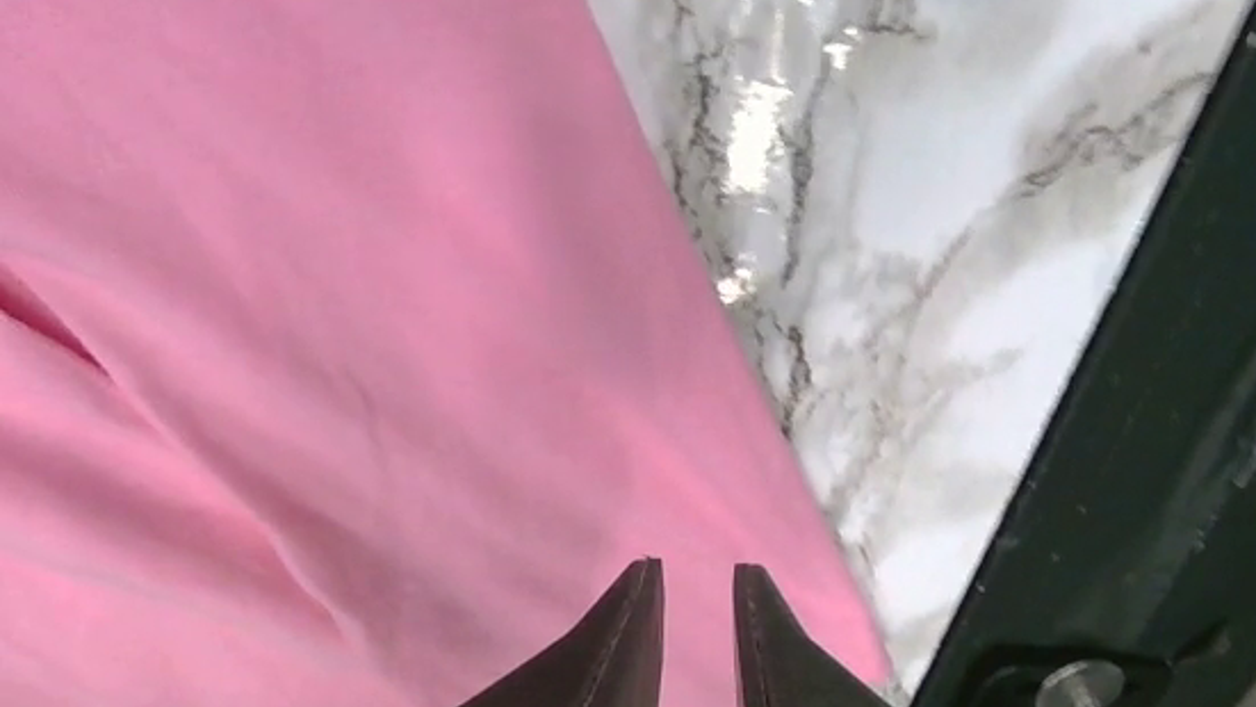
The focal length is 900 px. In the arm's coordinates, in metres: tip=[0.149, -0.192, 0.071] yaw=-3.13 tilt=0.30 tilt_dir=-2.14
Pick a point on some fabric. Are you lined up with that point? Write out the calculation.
Fabric: at (372, 361)
Going straight down, the gripper lands at: (660, 396)
Offset right in the image ≈ -0.057 m
Offset up in the image ≈ 0.016 m
Image right, in the arm's axes = (cos(yaw), sin(yaw)) = (cos(-3.13), sin(-3.13)) = (-1.000, -0.012)
Image up, in the arm's axes = (-sin(yaw), cos(yaw)) = (0.012, -1.000)
Move = offset right * image right + offset up * image up = -0.057 * (-1.000, -0.012) + 0.016 * (0.012, -1.000) = (0.057, -0.015) m
New position = tip + move = (0.149, -0.192) + (0.057, -0.015) = (0.206, -0.207) m
Length of the move = sqrt(0.057^2 + (-0.015)^2) = 0.059 m
Lined up (within 0.02 m)? 0.059 >= 0.02, so no
